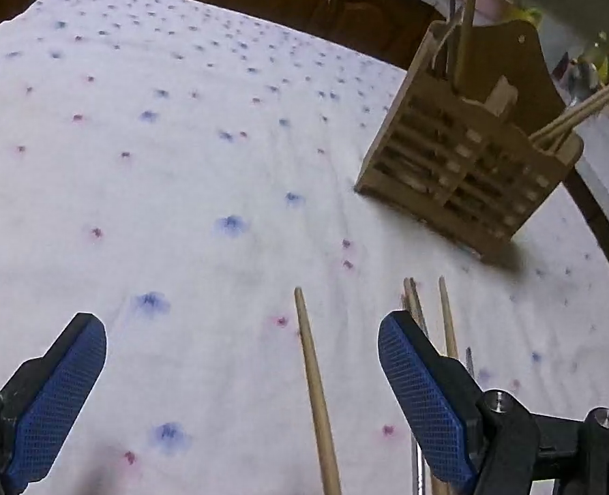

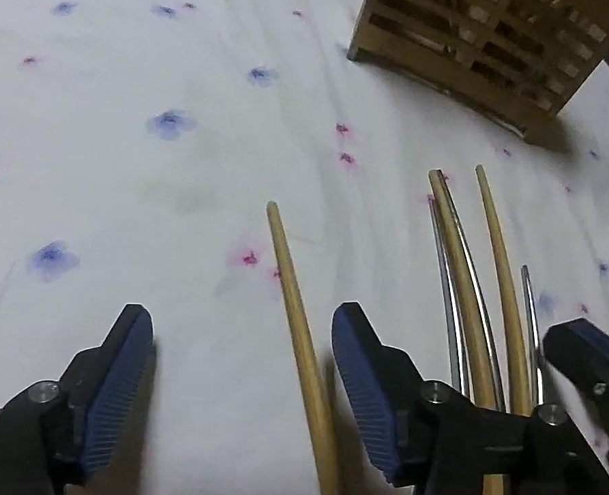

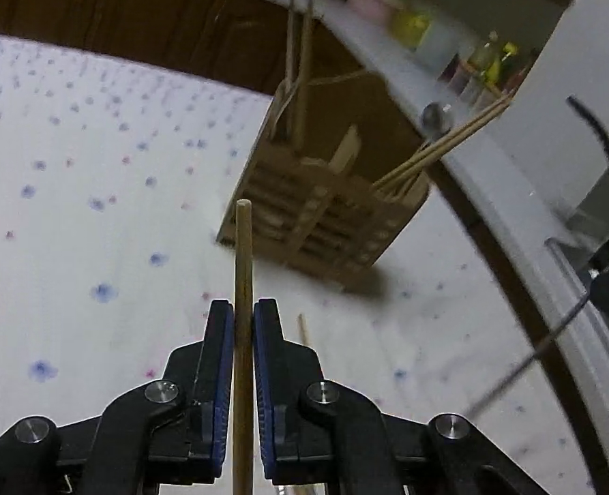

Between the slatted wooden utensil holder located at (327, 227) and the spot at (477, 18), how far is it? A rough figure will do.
Approx. 142 cm
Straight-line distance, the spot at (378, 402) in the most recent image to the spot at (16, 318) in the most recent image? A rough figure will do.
Approx. 29 cm
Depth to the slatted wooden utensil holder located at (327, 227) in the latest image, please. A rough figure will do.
Approx. 36 cm
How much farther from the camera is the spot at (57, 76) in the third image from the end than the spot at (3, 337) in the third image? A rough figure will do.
7 cm
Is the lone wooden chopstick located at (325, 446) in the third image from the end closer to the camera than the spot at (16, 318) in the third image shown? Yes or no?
Yes
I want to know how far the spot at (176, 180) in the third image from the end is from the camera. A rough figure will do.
Approx. 27 cm
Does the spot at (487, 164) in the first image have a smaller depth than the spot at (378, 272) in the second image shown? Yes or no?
No
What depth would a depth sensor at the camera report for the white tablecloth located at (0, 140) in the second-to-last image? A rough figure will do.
Approx. 14 cm
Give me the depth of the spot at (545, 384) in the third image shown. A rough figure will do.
Approx. 46 cm
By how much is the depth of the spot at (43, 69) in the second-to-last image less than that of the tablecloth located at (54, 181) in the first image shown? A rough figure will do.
6 cm
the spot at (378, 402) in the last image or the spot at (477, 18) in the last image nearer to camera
The spot at (378, 402) in the last image
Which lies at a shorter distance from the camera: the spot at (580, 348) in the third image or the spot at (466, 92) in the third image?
The spot at (580, 348) in the third image
